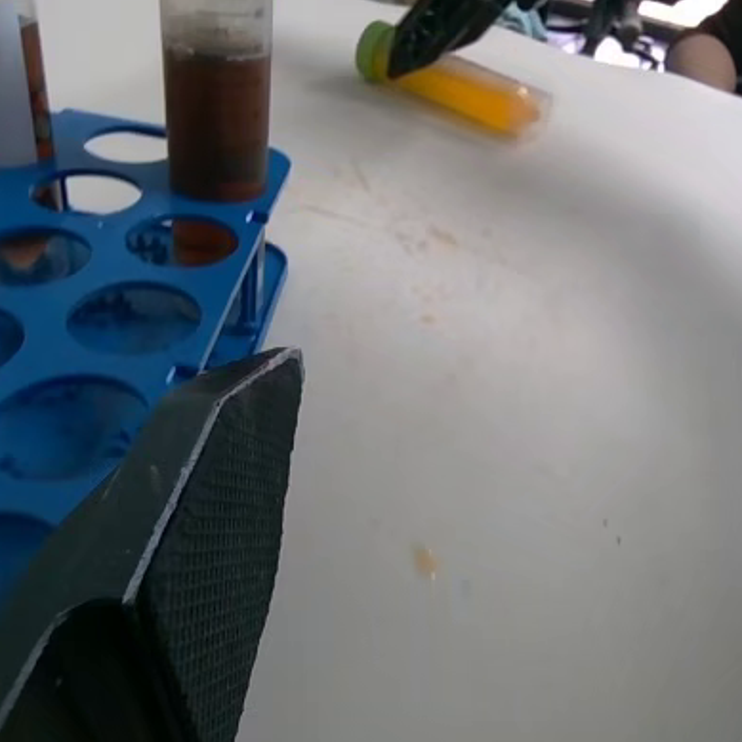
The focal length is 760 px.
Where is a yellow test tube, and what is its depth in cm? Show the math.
Location: (491, 100)
Endpoints: (360, 44), (536, 122)
Span in the image = sqrt((536 - 360)**2 + (122 - 44)**2) = 193 px
Real span ~ 11.3 cm
Depth = focal length * real span / span in the image = 760 * 11.3 / 193 = 44.5 cm
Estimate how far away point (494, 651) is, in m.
0.168
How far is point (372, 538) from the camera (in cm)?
18.7
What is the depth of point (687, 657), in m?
0.174
